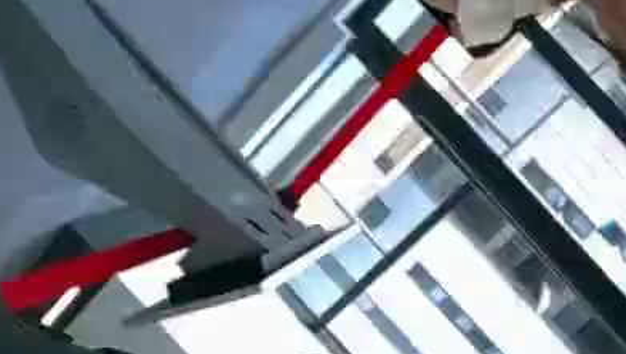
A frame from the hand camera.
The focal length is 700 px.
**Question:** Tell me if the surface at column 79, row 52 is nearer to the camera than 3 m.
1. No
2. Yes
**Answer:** 2

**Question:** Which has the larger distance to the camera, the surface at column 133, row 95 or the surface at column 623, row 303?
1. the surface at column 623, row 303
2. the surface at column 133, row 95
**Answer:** 1

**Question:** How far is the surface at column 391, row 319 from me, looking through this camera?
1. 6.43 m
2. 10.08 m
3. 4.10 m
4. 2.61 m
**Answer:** 3

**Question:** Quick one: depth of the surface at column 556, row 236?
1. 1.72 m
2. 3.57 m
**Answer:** 2

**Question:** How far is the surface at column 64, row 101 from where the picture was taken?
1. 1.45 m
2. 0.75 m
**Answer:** 1

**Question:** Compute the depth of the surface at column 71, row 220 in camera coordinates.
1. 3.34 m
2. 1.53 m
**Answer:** 1

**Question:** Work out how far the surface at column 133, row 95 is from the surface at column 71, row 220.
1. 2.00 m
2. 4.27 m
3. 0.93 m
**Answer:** 1

